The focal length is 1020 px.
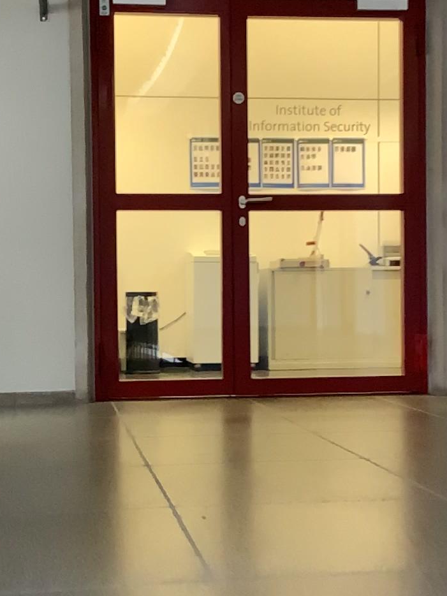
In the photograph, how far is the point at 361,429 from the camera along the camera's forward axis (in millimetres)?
4006

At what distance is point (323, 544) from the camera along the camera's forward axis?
216 centimetres

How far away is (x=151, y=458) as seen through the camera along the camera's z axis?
3.25 metres

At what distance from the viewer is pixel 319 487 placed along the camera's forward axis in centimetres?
280
